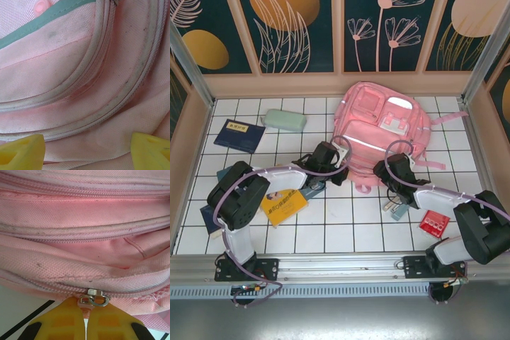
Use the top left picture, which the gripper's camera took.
Shift needed to aim at the pink fabric located at (88,145), excluding any forward motion (cm)? Round it. Digits only. Use signs: + is right and down. Answer: 0, 1
